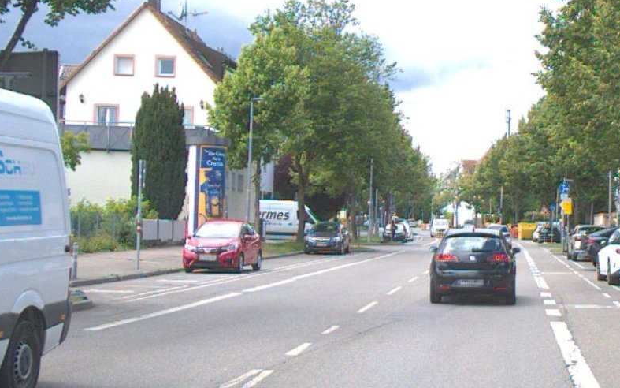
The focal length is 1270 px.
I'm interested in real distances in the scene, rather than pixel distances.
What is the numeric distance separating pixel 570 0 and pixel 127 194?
31.0 meters

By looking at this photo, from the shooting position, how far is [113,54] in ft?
213

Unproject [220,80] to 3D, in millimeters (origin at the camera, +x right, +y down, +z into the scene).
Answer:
(-4472, -5472, 65212)

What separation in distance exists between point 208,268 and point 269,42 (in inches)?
809

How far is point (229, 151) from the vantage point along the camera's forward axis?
54.8 metres

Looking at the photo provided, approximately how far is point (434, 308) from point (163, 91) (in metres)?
42.3

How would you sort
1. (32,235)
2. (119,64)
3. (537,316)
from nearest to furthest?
1. (32,235)
2. (537,316)
3. (119,64)

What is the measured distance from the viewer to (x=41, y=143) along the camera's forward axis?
11737mm

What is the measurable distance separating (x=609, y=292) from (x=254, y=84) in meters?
28.3

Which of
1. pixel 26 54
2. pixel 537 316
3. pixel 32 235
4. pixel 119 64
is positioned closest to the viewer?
pixel 32 235

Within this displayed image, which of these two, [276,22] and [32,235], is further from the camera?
[276,22]

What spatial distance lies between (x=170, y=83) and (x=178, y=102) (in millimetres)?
7386

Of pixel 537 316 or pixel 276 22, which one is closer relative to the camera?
pixel 537 316

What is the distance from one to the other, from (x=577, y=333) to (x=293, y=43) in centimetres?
4738

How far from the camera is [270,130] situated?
55.3 meters

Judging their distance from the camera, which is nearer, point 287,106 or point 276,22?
point 287,106

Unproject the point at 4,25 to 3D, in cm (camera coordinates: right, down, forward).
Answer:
(-547, -289, 2383)

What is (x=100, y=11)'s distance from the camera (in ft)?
77.2

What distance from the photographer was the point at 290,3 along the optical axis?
68.2 m

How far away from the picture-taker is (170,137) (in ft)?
184

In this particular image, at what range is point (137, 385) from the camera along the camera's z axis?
12.6 meters

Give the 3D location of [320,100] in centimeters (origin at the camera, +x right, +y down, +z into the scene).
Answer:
(55, -449, 6463)

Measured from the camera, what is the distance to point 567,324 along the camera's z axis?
20346 mm
